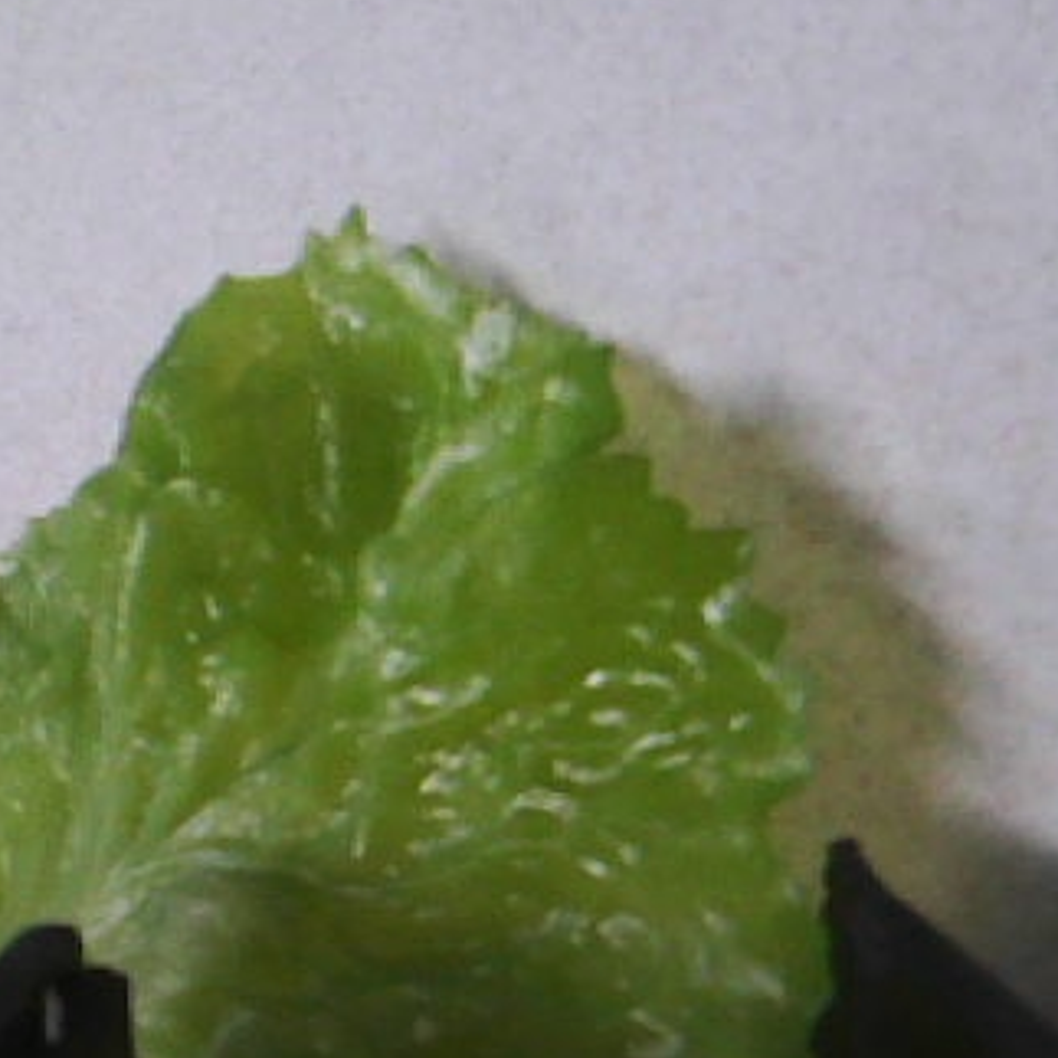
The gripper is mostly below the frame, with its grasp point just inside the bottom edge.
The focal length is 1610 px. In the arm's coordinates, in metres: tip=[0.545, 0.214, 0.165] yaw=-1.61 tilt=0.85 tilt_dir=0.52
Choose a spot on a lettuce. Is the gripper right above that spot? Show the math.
Lettuce: at (384, 725)
Going straight down, the gripper lands at: (480, 1035)
Error right in the image ≈ -0.010 m
Error up in the image ≈ 0.026 m
Image right, in the arm's axes = (cos(yaw), sin(yaw)) = (cos(-1.61), sin(-1.61)) = (-0.039, -0.999)
Image up, in the arm's axes = (-sin(yaw), cos(yaw)) = (0.999, -0.039)
Move = error right × image right + error up × image up = -0.010 × (-0.039, -0.999) + 0.026 × (0.999, -0.039) = (0.026, 0.009) m
New position = tip + move = (0.545, 0.214) + (0.026, 0.009) = (0.571, 0.223) m
Distance to move = √(0.026² + 0.009²) = 0.028 m
Lined up (within 0.02 m)? 0.028 ≥ 0.02, so no
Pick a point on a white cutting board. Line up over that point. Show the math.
White cutting board: at (1039, 178)
Going straight down, the gripper lands at: (480, 1035)
Error right in the image ≈ 0.043 m
Error up in the image ≈ 0.070 m
Image right, in the arm's axes = (cos(yaw), sin(yaw)) = (cos(-1.61), sin(-1.61)) = (-0.039, -0.999)
Image up, in the arm's axes = (-sin(yaw), cos(yaw)) = (0.999, -0.039)
Move = error right × image right + error up × image up = 0.043 × (-0.039, -0.999) + 0.070 × (0.999, -0.039) = (0.068, -0.046) m
New position = tip + move = (0.545, 0.214) + (0.068, -0.046) = (0.613, 0.168) m
Distance to move = √(0.068² + (-0.046)²) = 0.082 m
Already lined up (within 0.02 m)? 0.082 ≥ 0.02, so no
